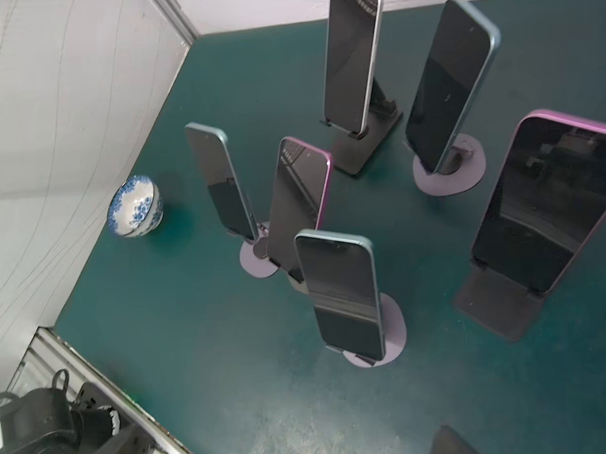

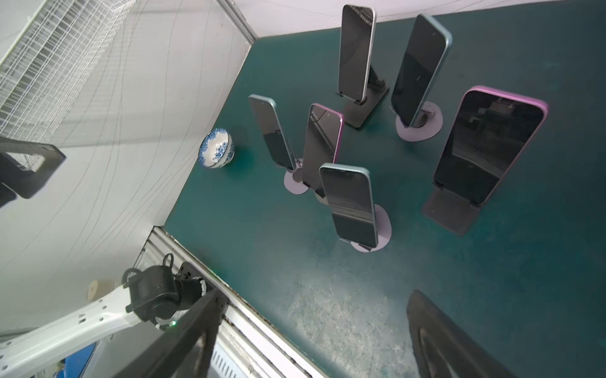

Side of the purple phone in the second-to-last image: right.
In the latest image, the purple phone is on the right.
